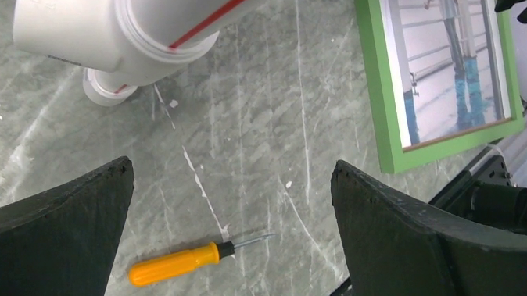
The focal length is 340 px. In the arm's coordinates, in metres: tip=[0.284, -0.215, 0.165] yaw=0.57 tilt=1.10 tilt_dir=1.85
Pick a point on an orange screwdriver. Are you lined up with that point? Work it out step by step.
Orange screwdriver: pixel (159, 269)
Going straight down, the gripper lands at: (149, 167)
Offset right in the picture ≈ 0.009 m
Offset up in the picture ≈ -0.080 m
Picture right, in the arm's axes = (cos(yaw), sin(yaw)) = (cos(0.57), sin(0.57)) = (0.842, 0.540)
Picture up, in the arm's axes = (-sin(yaw), cos(yaw)) = (-0.540, 0.842)
Move = offset right · picture right + offset up · picture up = 0.009 · (0.842, 0.540) + (-0.080) · (-0.540, 0.842) = (0.051, -0.062) m
New position = tip + move = (0.284, -0.215) + (0.051, -0.062) = (0.335, -0.277) m
Distance to move = √(0.051² + (-0.062)²) = 0.080 m
Lined up (within 0.02 m)? 0.080 ≥ 0.02, so no
